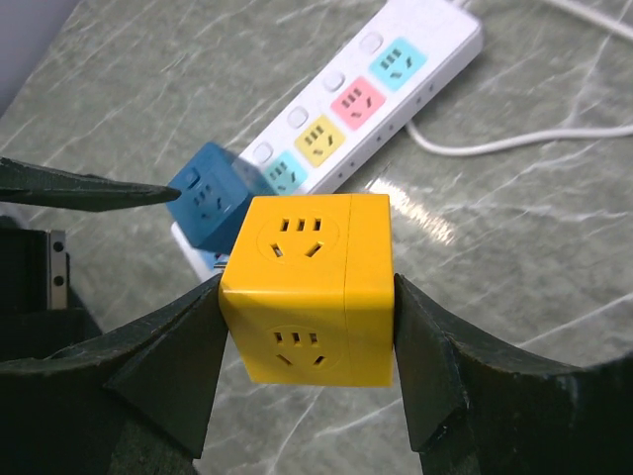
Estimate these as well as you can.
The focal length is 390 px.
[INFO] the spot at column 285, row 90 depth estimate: 0.38m
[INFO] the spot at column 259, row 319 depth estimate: 0.13m
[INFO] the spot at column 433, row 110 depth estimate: 0.32m
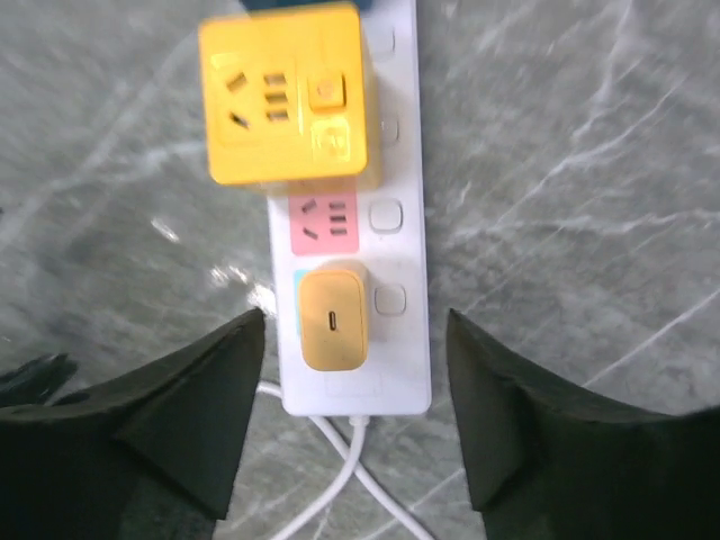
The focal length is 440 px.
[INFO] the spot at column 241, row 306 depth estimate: 0.26m
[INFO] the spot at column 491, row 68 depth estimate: 0.24m
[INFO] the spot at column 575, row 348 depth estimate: 0.25m
